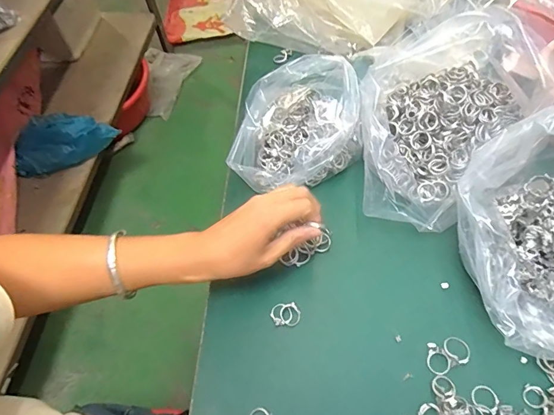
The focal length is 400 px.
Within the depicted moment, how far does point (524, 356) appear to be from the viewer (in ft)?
1.199

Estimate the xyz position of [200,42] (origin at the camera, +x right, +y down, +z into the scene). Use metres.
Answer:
(-0.321, -0.694, 1.683)

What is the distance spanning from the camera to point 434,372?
359mm

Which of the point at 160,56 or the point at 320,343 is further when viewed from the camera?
the point at 160,56

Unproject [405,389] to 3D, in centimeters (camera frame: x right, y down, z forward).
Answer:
(11.4, 16.3, 35.4)

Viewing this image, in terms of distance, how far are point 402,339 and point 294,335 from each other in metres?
0.103

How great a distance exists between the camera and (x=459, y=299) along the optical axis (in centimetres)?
39.8

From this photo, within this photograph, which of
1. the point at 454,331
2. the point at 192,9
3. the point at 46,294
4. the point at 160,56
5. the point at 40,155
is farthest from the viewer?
the point at 192,9

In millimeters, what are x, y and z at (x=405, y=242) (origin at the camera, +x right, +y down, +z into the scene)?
(141, 38, 435)

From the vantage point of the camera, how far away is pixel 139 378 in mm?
1093

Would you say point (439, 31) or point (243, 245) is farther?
point (439, 31)

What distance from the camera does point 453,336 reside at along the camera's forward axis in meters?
0.377

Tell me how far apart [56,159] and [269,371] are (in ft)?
3.384

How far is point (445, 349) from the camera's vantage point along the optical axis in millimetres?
364

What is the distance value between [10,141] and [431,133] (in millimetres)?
1089

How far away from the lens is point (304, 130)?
0.469 meters

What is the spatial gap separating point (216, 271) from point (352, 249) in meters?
0.157

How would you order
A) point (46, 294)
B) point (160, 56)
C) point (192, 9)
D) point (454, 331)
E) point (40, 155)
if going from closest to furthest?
1. point (46, 294)
2. point (454, 331)
3. point (40, 155)
4. point (160, 56)
5. point (192, 9)

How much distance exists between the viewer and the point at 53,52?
1335mm

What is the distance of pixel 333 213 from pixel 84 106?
111.4cm

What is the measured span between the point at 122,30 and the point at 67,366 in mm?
1154

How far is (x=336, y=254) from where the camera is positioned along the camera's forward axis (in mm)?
428

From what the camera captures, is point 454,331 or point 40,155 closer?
point 454,331
